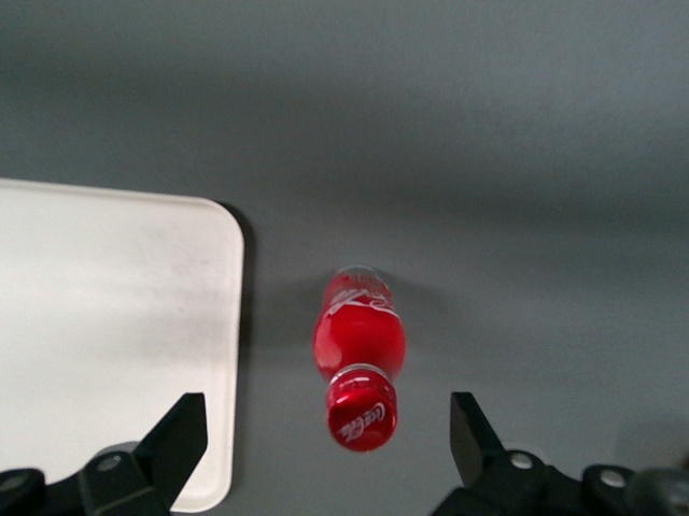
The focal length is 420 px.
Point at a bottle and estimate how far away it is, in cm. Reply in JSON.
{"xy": [360, 332], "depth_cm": 19.7}
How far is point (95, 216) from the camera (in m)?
0.322
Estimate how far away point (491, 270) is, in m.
0.336
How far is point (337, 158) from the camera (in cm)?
32.0
